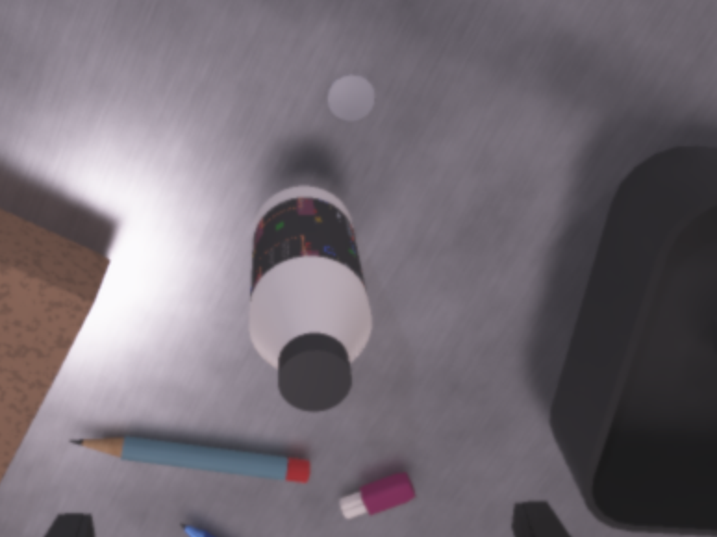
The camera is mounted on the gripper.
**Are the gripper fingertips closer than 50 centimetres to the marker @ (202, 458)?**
Yes.

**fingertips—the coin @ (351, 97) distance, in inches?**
12 inches.

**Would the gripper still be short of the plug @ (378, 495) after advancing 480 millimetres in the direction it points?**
No.

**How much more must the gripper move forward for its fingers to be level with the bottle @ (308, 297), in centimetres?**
19 centimetres.

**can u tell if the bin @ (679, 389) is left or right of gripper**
Right.

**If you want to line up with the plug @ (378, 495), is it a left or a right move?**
Right.

